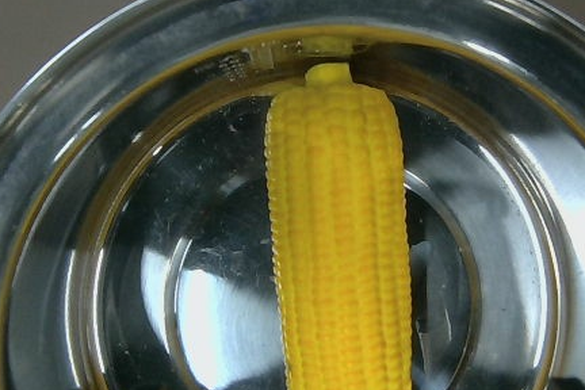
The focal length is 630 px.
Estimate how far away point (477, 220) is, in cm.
26.2
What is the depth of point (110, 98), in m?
0.187
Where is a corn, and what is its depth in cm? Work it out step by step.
Pixel: (332, 144)
Edge pixels: (276, 283), (410, 275)
Size in the image = √((410 − 276)² + (283 − 275)²) = 134 px
Actual size ≈ 4.7 cm
Distance from the camera = focal length × actual size / size in the image = 630 × 4.7 / 134 = 22.1 cm
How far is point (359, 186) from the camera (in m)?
0.208
